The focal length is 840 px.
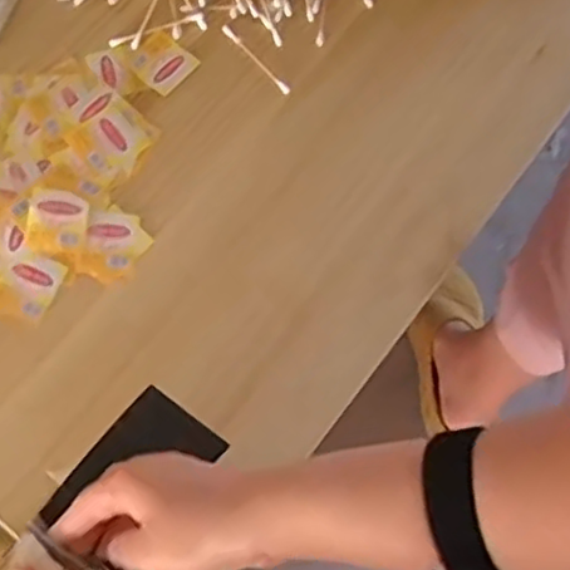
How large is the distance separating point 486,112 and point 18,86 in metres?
0.34

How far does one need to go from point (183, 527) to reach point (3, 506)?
0.16 meters

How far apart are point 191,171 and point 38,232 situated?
111mm

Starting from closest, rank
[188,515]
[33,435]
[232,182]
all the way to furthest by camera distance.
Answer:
1. [188,515]
2. [33,435]
3. [232,182]

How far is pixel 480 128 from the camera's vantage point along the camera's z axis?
1.970 ft

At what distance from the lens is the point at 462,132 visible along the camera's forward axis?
0.60 meters

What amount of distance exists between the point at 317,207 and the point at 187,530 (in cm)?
25.2

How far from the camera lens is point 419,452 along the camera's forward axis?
367 mm

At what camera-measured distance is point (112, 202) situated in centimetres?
56.0

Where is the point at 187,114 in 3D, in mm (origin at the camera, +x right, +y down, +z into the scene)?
(-68, -120, 582)

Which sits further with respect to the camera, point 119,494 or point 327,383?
point 327,383

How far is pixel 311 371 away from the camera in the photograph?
529 mm

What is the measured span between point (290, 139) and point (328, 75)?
6.1cm

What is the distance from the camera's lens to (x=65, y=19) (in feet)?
1.97

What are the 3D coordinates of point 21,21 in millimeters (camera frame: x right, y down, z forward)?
(-194, -194, 602)

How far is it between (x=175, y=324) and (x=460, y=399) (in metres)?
0.51

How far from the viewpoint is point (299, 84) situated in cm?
59.3

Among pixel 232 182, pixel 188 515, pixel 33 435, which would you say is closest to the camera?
pixel 188 515

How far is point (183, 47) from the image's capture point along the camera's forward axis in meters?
0.60

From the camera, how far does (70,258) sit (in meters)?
0.55

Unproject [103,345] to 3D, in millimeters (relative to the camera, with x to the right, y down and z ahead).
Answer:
(-116, 39, 532)

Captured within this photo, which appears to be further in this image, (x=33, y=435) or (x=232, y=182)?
(x=232, y=182)

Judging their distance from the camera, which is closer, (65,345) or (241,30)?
(65,345)
